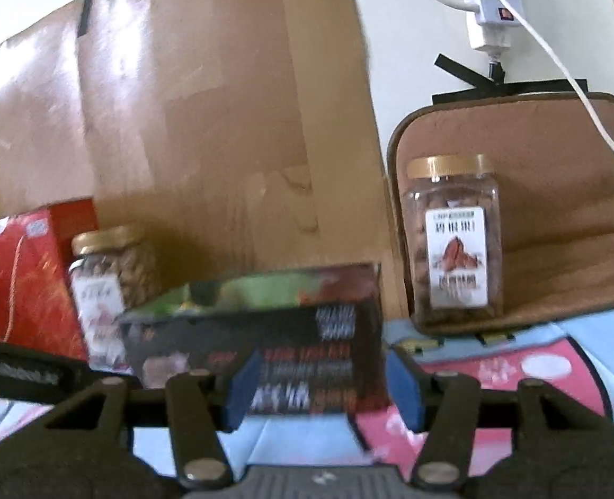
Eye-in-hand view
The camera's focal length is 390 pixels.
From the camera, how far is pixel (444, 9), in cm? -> Somewhere near 40.6 cm.
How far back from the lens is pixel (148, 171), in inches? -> Estimated at 19.3 in.
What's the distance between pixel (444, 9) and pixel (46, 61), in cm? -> approx 59.0 cm
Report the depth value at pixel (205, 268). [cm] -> The depth is 50.6 cm.
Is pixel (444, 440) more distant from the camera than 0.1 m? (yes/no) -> no
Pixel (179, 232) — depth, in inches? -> It's 19.8 in away.
